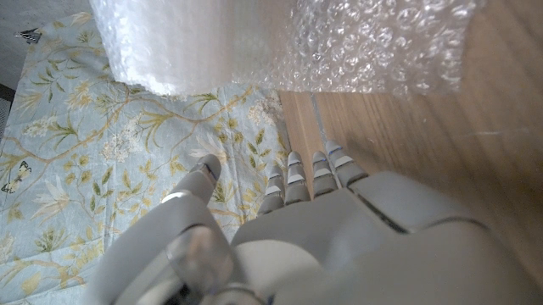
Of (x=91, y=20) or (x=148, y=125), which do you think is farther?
(x=91, y=20)

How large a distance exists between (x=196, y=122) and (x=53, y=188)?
41.2cm

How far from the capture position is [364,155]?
182 millimetres

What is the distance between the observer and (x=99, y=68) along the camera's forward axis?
64.2 cm

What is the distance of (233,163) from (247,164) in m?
0.037

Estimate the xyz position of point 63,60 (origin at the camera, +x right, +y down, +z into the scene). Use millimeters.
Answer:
(-717, -312, 662)

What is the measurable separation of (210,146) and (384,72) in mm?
458

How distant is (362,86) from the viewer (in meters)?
0.161

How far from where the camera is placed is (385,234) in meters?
0.055

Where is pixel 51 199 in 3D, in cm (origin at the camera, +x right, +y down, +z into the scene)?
(-57.5, 10.4, 50.3)

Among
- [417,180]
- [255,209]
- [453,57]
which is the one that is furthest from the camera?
[255,209]

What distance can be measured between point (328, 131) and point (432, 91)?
151mm

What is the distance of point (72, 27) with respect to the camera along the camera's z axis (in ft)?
2.394

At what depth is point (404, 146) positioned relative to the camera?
0.131 m

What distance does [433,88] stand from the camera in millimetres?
104

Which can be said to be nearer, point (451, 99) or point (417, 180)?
point (451, 99)

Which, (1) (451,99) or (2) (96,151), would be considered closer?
(1) (451,99)

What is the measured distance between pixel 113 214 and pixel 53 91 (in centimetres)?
47.9

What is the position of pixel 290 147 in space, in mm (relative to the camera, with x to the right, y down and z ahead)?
(65, -24, 534)

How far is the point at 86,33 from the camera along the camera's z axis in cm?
71.4

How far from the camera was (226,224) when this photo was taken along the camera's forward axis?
17.51 inches

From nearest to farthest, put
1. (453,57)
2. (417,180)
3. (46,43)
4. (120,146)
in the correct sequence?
(453,57), (417,180), (120,146), (46,43)

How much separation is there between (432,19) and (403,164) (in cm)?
8.1
